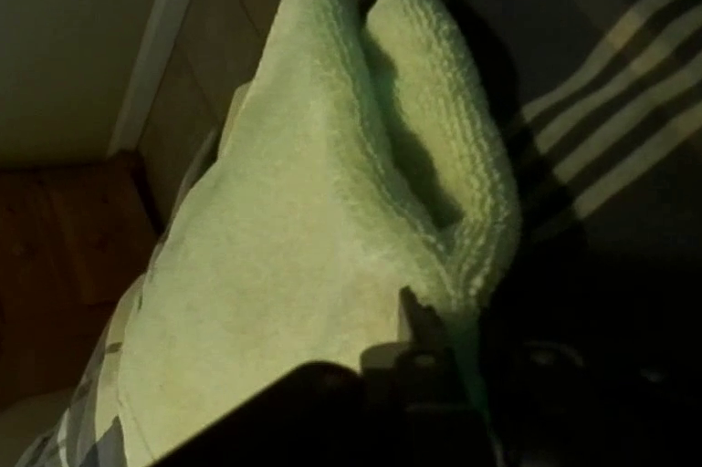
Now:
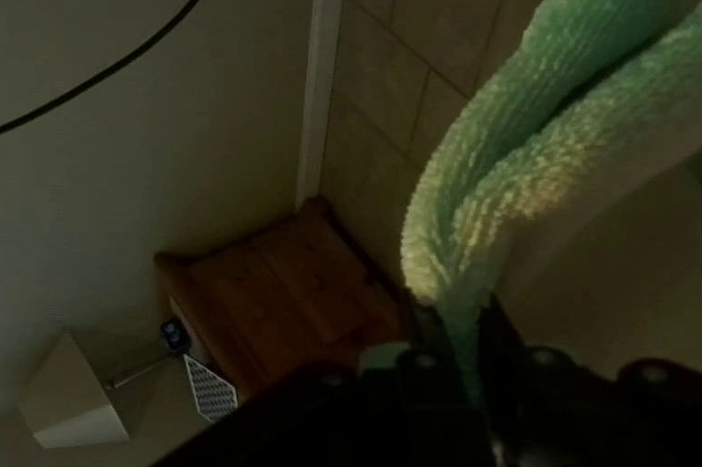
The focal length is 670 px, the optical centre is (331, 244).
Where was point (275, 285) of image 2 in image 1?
[49, 227]
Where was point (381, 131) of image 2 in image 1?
[207, 104]
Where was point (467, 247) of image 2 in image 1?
moved
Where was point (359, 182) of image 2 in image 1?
[174, 150]
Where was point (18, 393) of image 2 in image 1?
out of view
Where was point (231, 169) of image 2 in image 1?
[37, 87]
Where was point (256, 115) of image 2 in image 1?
[80, 39]
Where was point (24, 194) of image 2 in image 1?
out of view
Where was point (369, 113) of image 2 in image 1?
[201, 81]
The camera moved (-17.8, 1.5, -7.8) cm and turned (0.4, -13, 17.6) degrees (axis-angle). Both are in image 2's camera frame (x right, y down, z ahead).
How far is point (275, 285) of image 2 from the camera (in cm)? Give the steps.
Same point in image 1: (49, 227)
Lens distortion: small
With the camera's turn undone = (49, 227) rotated by (-0.4, 13, -17.6) degrees = (221, 291)
Shift in x = 221 - 275 = -54 px
Pixels from centre = 221 - 331 = -110 px
Depth = (focal length * move right - pixels from centre * move ahead) / shift = (670 * (-17.8) - (-110) * (-7.8)) / (-54) = (-11926 - 858) / (-54) = -12784 / (-54) = 236.7 cm
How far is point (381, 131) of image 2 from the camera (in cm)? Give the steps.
Same point in image 1: (207, 104)
Lens distortion: small
With the camera's turn undone = (207, 104) rotated by (-0.4, 13, -17.6) degrees = (323, 132)
Shift in x = 323 - 381 = -58 px
Pixels from centre = 323 - 331 = -8 px
Depth = (focal length * move right - pixels from centre * move ahead) / shift = (670 * (-17.8) - (-8) * (-7.8)) / (-58) = (-11926 - 62.4) / (-58) = -11988.4 / (-58) = 206.7 cm
